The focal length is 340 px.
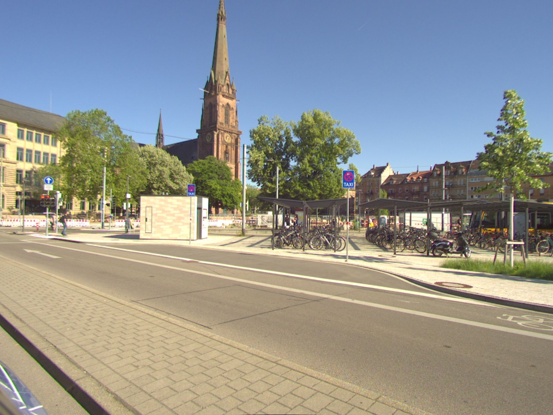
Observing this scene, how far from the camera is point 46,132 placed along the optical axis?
245 feet

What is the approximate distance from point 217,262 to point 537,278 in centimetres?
962

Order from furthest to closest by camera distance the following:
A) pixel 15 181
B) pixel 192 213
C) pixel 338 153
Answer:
pixel 15 181 → pixel 338 153 → pixel 192 213

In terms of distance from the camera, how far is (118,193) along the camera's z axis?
204 ft

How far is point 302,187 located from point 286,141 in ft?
43.2

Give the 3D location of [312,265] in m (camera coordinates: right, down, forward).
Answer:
(1.19, 1.84, 11.15)

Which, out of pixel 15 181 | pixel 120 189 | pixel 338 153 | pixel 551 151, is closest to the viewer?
pixel 551 151

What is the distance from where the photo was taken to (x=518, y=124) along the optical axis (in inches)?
439

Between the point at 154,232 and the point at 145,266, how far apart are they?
12.2 metres

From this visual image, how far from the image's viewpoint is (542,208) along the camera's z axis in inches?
653

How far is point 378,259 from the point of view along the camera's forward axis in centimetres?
1396

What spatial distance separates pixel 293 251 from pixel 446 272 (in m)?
7.95

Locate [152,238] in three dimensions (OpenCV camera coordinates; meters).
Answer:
(-8.04, 1.91, 22.42)

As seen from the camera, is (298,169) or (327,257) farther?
(298,169)

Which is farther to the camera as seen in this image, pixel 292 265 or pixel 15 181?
pixel 15 181

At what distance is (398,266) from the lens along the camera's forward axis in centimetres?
1160

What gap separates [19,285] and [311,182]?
179 feet

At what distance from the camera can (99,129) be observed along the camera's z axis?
6296 cm

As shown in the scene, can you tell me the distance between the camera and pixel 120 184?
63807mm

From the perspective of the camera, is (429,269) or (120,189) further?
(120,189)

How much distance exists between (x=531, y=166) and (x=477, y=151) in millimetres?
1614

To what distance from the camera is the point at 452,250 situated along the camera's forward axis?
15.0 metres

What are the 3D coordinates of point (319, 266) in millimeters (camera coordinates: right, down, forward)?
(1388, 1840, 11132)
